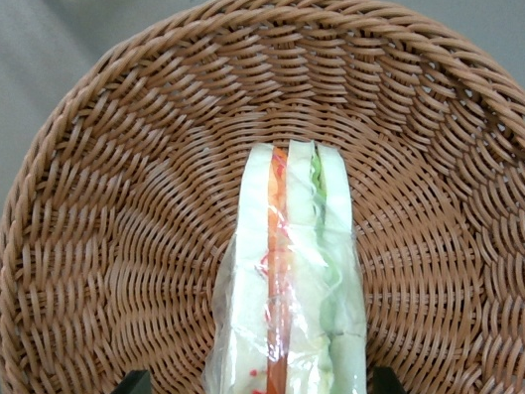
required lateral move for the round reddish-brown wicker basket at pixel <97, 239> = left
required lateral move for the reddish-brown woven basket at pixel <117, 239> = left
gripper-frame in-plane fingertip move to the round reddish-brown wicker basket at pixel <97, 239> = left 4.0 inches, up 1.5 inches
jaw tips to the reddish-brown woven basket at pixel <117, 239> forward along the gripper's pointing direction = 3.1 inches
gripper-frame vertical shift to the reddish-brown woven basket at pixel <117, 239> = up 1.4 inches
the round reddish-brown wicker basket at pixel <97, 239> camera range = 9.1 inches
